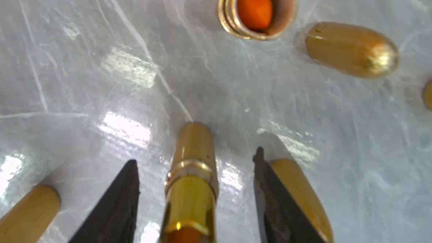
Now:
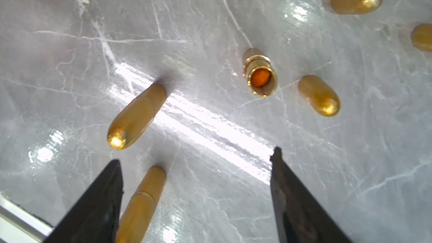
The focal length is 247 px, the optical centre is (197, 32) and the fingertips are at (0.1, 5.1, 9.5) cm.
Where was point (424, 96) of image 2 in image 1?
out of view
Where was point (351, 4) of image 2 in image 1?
[344, 58]
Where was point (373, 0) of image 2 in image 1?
[383, 63]
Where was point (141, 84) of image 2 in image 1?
[18, 186]
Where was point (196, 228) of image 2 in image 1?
out of view
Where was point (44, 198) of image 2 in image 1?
out of view
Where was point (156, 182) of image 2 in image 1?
out of view
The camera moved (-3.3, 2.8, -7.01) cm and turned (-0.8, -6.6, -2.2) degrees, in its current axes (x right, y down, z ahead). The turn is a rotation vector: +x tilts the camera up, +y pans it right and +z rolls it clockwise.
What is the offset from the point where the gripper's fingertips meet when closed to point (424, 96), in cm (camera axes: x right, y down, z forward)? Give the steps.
Match in image 1: out of view, so can't triangulate
Depth ≈ 17.7 cm
Right of the camera ≈ 16.3 cm
Down from the camera ≈ 4.3 cm
From the fingertips = (right, down, depth) − fingertips = (16.3, 4.3, 17.7) − (0.1, 5.1, 9.5) = (16.2, -0.8, 8.2) cm
If I closed now, would that point be between the fingertips? no
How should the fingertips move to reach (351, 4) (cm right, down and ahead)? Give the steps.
Match in image 1: (344, 58)
Lens distortion: small
Corrected for the turn = (344, 58) rotated by (0.8, 6.6, 2.2) degrees = (384, 63)
Shift in y = 63 − 4 = 59 px
Pixels from centre = 63 − 32 = 31 px
Depth = (focal length × move down − pixels from centre × move ahead) / shift = (247 × 2.8 − 31 × (-7.01)) / 59 = (691.6 − (-217.31)) / 59 = 908.91 / 59 = 15.4 cm
Right of the camera = (x − centre x) × depth / focal length = (351 − 197) × 15.4 / 247 = 9.6 cm
Down from the camera = (y − centre y) × depth / focal length = (4 − 32) × 15.4 / 247 = -1.7 cm
From the fingertips = (right, down, depth) − fingertips = (9.6, -1.7, 15.4) − (0.1, 5.1, 9.5) = (9.5, -6.8, 5.9) cm
If I closed now, would that point be between the fingertips? no
